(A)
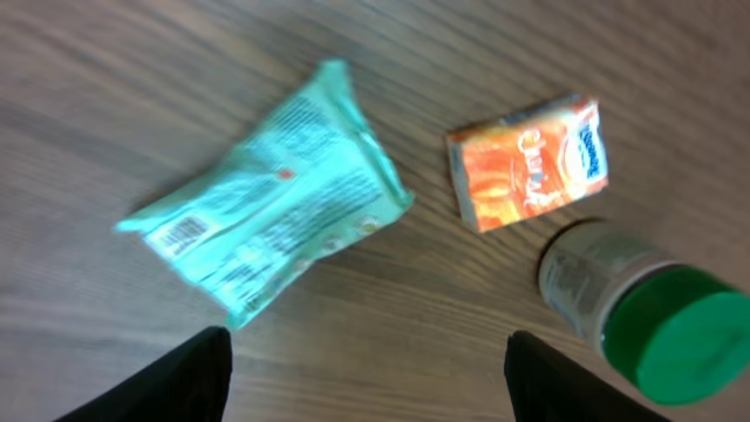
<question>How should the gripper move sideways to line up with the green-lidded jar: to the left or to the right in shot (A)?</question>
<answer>Right.</answer>
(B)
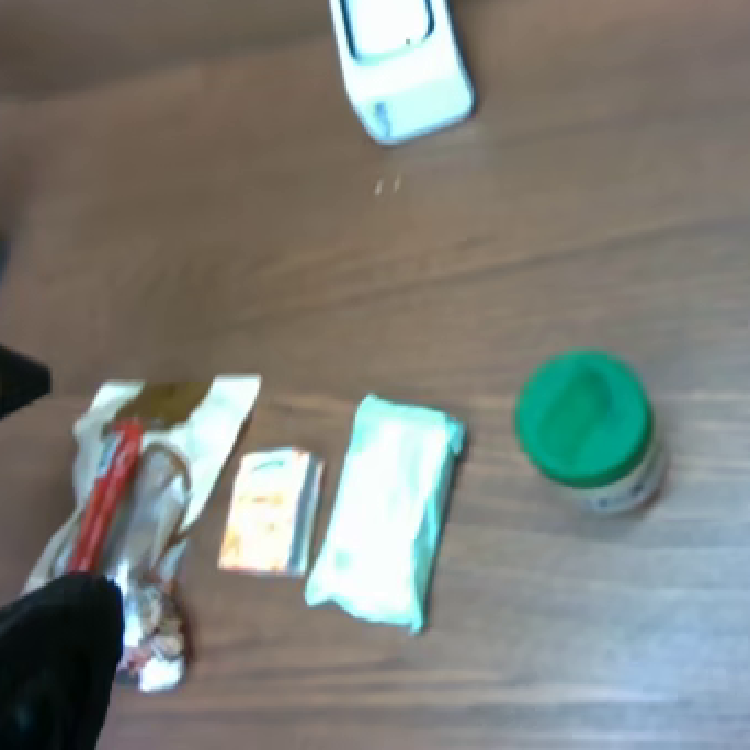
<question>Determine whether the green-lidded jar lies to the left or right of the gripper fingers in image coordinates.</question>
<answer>Right.</answer>
